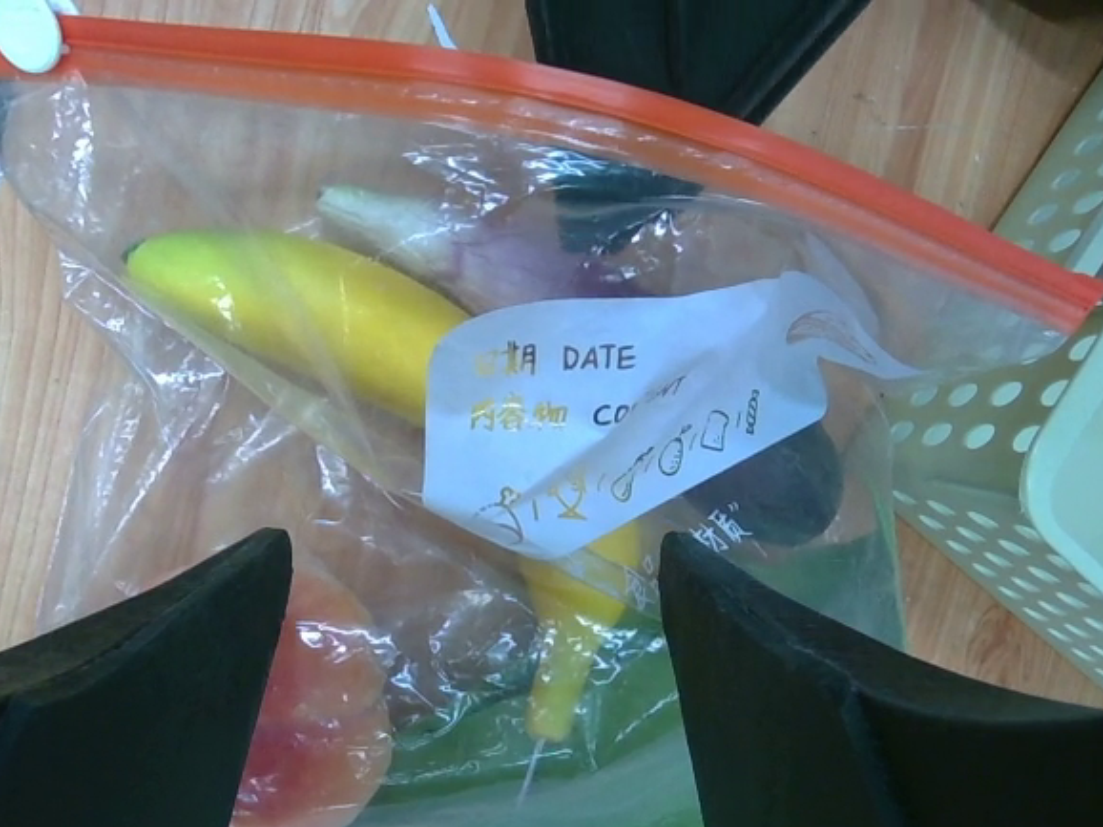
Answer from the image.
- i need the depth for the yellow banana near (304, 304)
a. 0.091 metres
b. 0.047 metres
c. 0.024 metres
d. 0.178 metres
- d
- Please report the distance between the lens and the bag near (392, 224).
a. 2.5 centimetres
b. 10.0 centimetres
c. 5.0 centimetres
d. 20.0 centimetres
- d
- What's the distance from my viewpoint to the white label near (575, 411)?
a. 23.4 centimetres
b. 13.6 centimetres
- b
